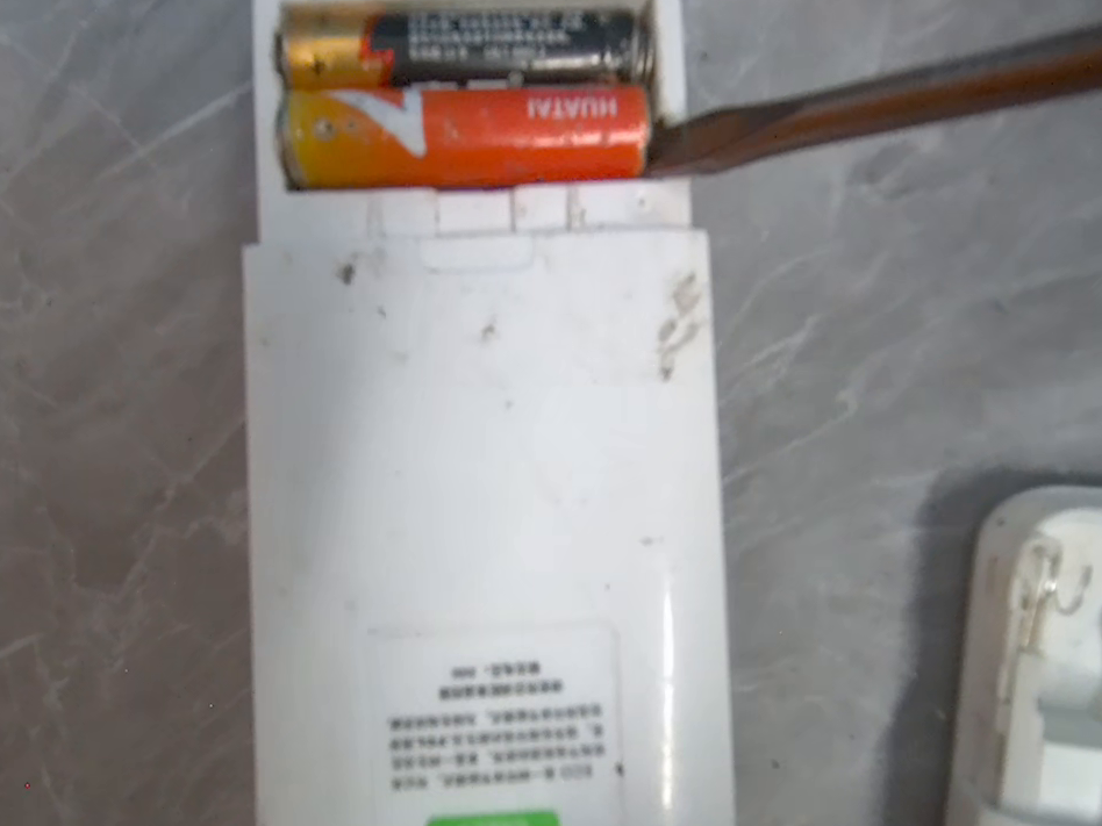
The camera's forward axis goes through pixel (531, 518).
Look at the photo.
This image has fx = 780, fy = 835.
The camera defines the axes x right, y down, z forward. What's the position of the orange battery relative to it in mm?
4, -41, 90

